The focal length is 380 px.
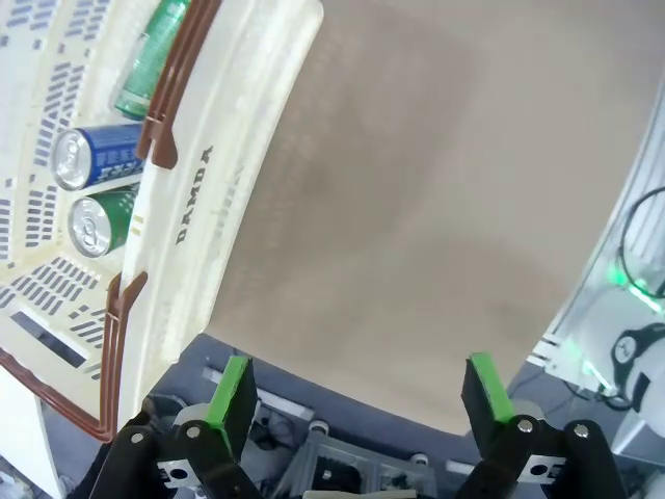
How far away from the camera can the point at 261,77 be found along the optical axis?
0.256 meters

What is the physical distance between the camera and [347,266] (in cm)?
38.4

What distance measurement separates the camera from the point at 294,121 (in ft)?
1.131

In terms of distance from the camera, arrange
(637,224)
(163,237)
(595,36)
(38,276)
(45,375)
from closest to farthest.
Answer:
1. (163,237)
2. (45,375)
3. (595,36)
4. (38,276)
5. (637,224)

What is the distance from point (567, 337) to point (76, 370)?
655 millimetres

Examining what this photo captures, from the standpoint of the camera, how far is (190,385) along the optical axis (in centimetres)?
160.6

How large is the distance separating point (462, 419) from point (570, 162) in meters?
0.330

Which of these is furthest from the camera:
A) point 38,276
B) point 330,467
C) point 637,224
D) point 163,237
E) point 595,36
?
point 330,467

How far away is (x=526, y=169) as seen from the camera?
0.331 meters

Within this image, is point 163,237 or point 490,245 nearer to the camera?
point 163,237

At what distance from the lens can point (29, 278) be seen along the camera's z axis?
0.338 m

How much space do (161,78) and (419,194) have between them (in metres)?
0.262

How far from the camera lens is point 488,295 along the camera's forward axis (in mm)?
375

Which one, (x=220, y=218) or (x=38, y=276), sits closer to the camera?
(x=220, y=218)

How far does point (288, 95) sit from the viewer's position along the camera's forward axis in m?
0.335

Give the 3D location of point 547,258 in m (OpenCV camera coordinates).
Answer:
(0.229, 0.002, 0.355)

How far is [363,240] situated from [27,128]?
376 mm

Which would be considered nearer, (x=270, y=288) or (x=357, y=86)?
(x=357, y=86)

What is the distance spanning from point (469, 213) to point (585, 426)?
0.294m

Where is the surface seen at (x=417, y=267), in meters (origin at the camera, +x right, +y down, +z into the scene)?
(0.087, 0.012, 0.376)

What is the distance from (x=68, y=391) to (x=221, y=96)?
0.265m

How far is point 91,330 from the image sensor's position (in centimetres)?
32.9

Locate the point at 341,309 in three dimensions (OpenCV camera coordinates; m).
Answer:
(0.011, 0.057, 0.400)
